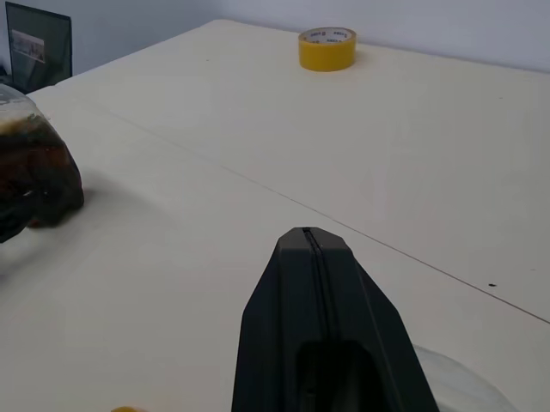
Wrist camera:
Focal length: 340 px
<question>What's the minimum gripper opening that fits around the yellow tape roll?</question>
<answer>8.3 cm</answer>
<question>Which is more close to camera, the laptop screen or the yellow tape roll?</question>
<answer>the yellow tape roll</answer>
